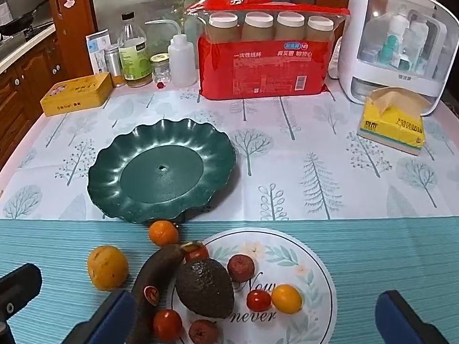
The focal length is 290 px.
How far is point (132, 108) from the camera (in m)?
0.58
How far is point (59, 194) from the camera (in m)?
0.42
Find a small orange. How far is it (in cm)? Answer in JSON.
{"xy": [163, 233], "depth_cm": 34.2}
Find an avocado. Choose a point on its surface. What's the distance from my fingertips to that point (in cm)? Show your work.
Where the fingertips would meet: pixel (257, 287), depth ≈ 12.9 cm
Avocado: pixel (202, 284), depth ≈ 28.6 cm
Forward = object depth − fingertip depth = 28.6 − 12.9 = 15.7 cm
Right of the fingertips ≈ -5.5 cm
Down from the fingertips ≈ 4.2 cm
Total distance = √(forward² + right² + down²) = √(15.7² + (-5.5)² + 4.2²) = 17.2 cm
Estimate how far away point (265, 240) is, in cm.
38.1
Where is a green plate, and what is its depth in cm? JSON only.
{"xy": [165, 169], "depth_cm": 45.0}
